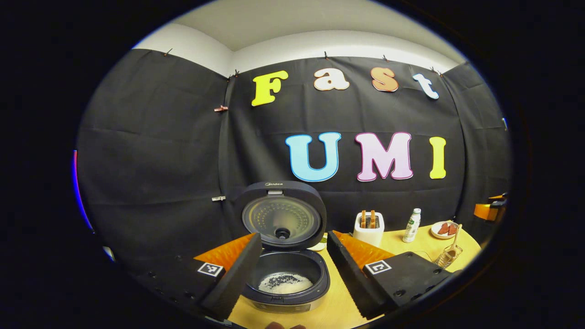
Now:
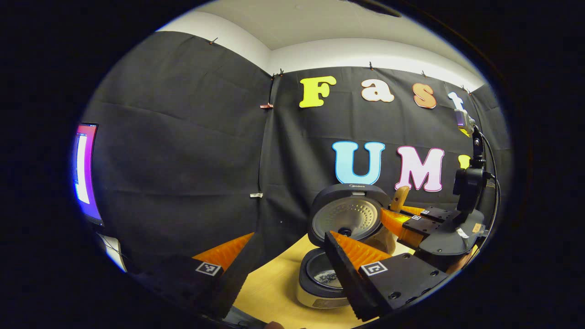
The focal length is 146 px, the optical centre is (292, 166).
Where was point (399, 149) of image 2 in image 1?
[357, 136]
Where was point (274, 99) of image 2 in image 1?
[228, 101]
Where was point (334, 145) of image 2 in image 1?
[287, 140]
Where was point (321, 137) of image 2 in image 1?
[274, 133]
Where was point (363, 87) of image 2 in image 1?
[315, 77]
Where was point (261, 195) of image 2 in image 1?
[223, 198]
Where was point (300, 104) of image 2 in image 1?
[253, 103]
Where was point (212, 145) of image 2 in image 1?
[168, 154]
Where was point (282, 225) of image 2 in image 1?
hidden
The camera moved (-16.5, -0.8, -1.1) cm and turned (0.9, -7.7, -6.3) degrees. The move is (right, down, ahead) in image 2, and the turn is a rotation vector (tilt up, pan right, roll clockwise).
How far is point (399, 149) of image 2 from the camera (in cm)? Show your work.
Match in image 1: (357, 136)
Lens distortion: too large to triangulate
Estimated depth ≈ 72.1 cm
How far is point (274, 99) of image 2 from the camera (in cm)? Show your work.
Match in image 1: (228, 101)
Lens distortion: too large to triangulate
Estimated depth ≈ 110.2 cm
